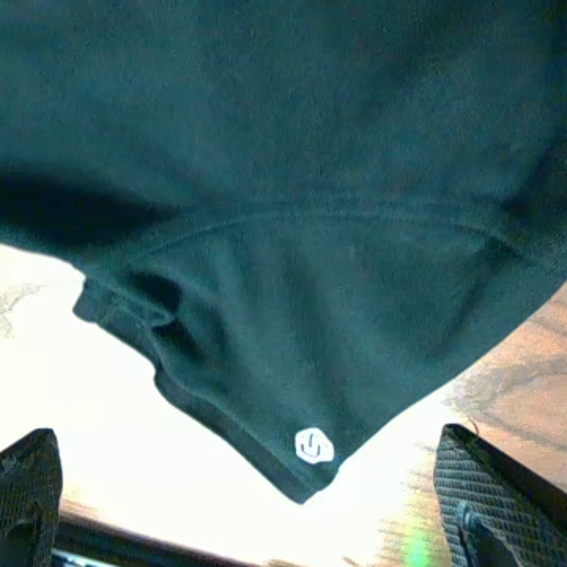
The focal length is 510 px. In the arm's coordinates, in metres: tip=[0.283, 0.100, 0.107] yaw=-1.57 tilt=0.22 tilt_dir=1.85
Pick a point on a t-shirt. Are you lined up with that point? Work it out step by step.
T-shirt: at (314, 174)
Where the gripper would land: (309, 231)
Gap right in the image ~ 0.000 m
Gap up in the image ~ 0.023 m
Image right, in the arm's axes = (cos(yaw), sin(yaw)) = (cos(-1.57), sin(-1.57)) = (0.001, -1.000)
Image up, in the arm's axes = (-sin(yaw), cos(yaw)) = (1.000, 0.001)
Move = gap right * image right + gap up * image up = 0.000 * (0.001, -1.000) + 0.023 * (1.000, 0.001) = (0.023, 0.000) m
New position = tip + move = (0.283, 0.100) + (0.023, 0.000) = (0.306, 0.100) m
Length of the move = sqrt(0.023**2 + 0.000**2) = 0.023 m
Lined up (within 0.02 m)? 0.023 >= 0.02, so no
